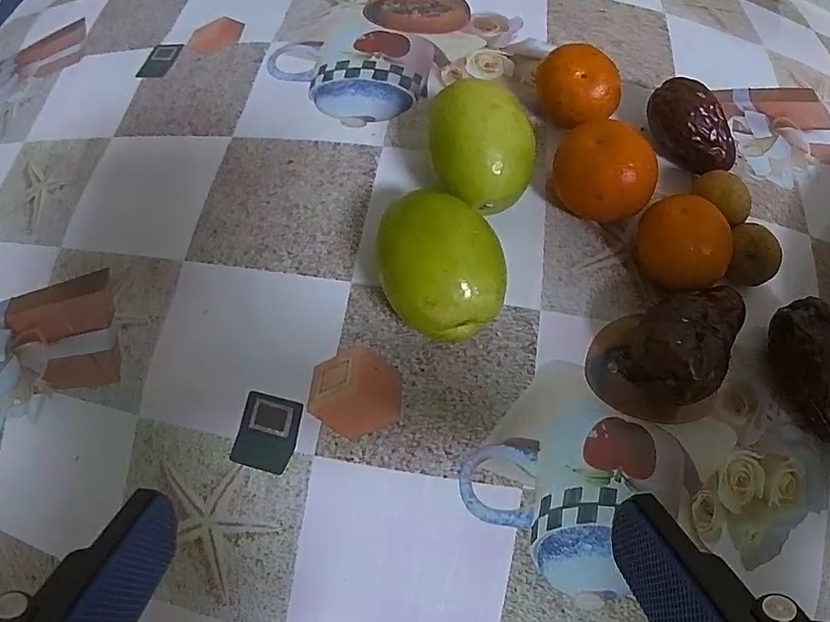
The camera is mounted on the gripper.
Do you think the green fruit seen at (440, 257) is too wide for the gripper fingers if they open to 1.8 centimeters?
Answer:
yep
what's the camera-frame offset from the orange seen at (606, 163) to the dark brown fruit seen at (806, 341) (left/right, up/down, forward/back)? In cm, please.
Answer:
7.2 centimeters to the right, 6.1 centimeters down, 2.0 centimeters back
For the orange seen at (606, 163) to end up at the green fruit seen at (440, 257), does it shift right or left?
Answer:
left
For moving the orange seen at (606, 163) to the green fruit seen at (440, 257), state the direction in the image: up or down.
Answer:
down
